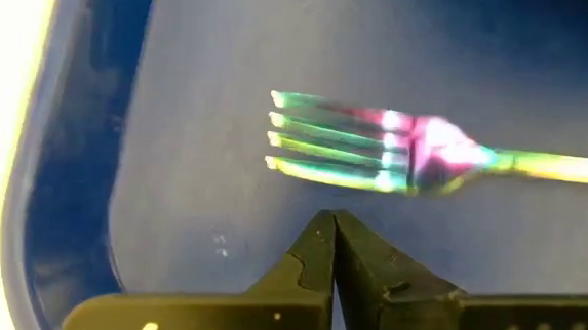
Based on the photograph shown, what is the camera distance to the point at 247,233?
0.360 ft

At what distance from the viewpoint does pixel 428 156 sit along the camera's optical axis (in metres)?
0.107

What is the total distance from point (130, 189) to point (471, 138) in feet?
0.377

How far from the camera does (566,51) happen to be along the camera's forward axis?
10.6 centimetres

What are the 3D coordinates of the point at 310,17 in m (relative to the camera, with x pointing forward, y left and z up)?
(0.113, -0.006, 0.050)

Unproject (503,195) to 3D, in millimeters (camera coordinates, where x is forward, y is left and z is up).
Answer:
(105, -68, -10)

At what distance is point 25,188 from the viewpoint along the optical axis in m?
0.112

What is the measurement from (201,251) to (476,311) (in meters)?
0.093

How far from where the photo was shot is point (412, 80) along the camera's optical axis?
0.109 metres

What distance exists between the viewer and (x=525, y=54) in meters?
0.107

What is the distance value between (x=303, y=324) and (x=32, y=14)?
0.145m

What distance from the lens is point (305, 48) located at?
0.113 m

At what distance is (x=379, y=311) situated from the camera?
5.9 centimetres

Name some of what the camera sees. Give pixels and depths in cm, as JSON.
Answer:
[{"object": "tray floor", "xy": [208, 230], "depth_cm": 11.1}]

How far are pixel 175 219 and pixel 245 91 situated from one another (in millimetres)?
49
